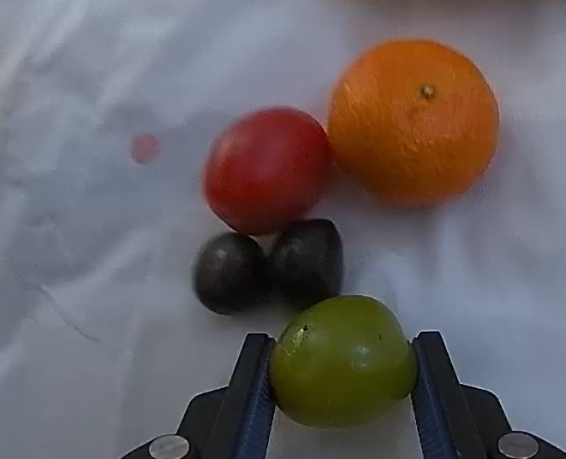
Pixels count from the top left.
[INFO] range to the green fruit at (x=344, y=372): 10.7 cm
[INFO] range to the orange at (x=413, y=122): 11.9 cm
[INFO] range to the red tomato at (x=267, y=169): 13.1 cm
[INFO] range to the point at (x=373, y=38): 15.2 cm
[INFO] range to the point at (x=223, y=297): 13.6 cm
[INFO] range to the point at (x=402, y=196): 12.6 cm
